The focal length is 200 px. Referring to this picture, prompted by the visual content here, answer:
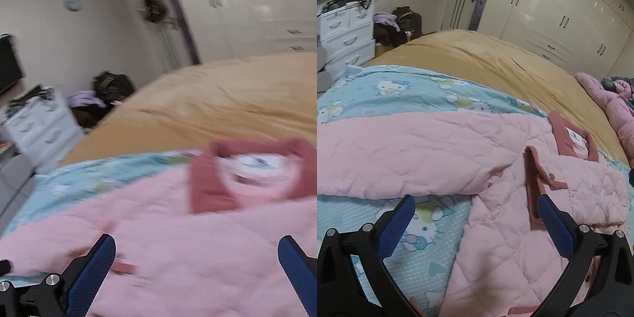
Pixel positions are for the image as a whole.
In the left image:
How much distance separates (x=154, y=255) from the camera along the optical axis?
0.21 metres

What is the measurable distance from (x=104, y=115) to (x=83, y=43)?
1.14m

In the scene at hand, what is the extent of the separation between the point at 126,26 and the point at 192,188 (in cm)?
314.6

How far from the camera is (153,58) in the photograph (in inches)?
121.32

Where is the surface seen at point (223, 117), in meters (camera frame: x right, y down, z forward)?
(0.184, -0.123, 0.557)

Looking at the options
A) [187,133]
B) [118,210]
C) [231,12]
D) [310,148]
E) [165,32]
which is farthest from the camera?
[165,32]

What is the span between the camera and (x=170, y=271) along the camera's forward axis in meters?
0.19

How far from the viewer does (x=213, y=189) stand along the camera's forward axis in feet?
0.99

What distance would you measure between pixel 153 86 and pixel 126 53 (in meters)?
1.77

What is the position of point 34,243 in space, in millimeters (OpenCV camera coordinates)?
(-303, 182, 376)

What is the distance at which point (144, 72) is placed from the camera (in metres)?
2.98

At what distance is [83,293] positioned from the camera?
0.227 ft

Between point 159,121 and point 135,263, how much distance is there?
0.56 meters

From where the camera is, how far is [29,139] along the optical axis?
4.204ft

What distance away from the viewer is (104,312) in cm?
19.7

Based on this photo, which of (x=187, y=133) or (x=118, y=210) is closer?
(x=118, y=210)

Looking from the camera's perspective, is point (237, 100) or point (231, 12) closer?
point (237, 100)

